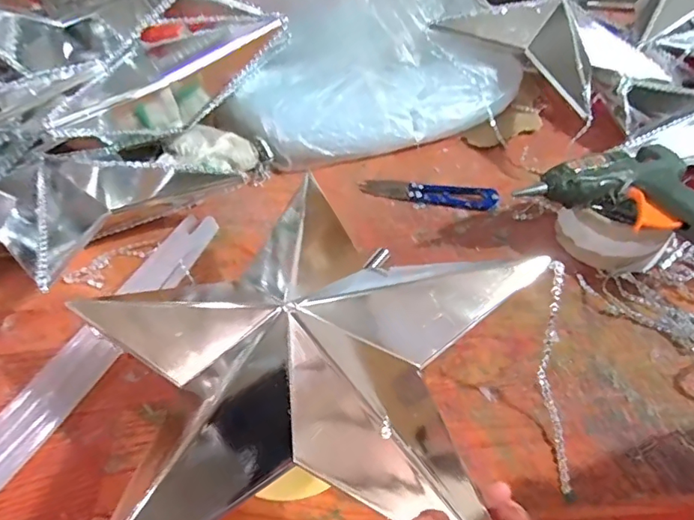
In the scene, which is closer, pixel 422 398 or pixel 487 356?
pixel 422 398

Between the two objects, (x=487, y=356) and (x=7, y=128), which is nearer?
(x=487, y=356)

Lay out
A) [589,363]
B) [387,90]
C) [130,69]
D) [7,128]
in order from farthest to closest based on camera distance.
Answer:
[387,90]
[130,69]
[7,128]
[589,363]

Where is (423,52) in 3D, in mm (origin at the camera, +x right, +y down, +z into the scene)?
(74, -192, 501)

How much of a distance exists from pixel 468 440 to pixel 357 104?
0.32 metres

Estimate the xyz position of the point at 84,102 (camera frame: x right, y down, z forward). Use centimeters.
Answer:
(-20.0, -11.9, 42.6)

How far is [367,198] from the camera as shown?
46.4 centimetres

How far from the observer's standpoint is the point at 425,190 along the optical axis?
463 mm

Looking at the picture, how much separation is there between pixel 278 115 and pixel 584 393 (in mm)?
345

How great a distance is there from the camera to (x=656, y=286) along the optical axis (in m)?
0.37

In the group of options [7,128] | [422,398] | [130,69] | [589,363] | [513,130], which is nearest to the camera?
[422,398]

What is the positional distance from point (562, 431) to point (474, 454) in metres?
0.05

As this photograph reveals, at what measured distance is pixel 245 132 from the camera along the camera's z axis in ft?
1.65

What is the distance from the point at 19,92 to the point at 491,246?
370mm

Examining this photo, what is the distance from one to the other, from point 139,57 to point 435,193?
0.27 meters

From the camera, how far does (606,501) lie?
0.26m

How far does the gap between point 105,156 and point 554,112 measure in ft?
1.47

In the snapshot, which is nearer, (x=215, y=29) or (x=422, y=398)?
(x=422, y=398)

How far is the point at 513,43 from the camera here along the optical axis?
1.654ft

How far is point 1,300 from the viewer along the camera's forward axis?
0.39m

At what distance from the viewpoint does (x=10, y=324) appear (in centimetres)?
37.5

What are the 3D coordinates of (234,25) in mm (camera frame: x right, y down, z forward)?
(-91, -193, 458)

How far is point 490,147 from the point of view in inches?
20.72
